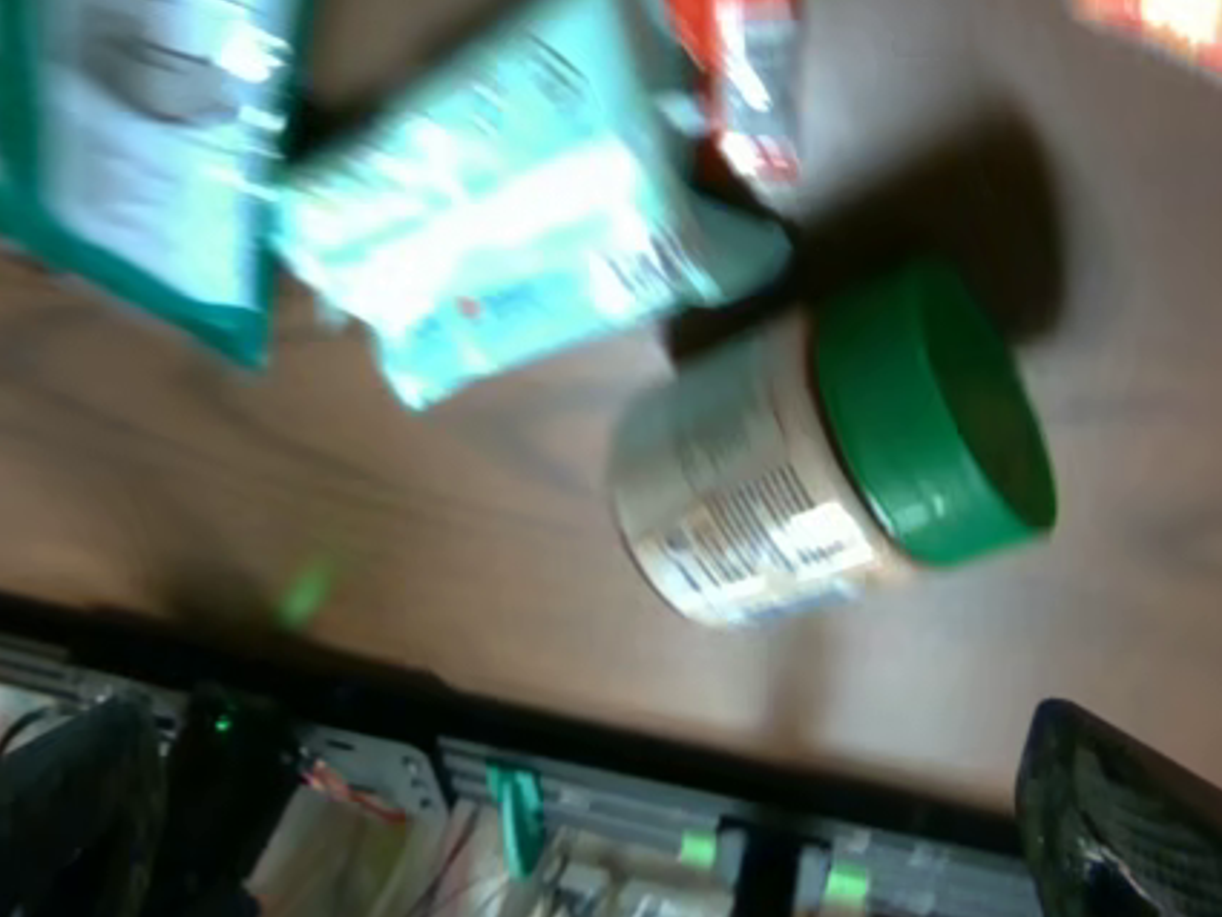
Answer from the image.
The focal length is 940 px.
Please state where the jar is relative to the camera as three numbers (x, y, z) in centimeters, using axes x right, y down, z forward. (5.0, 0.6, 18.9)
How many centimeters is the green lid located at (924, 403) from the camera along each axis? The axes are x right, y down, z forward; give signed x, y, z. (6.6, -0.7, 17.9)
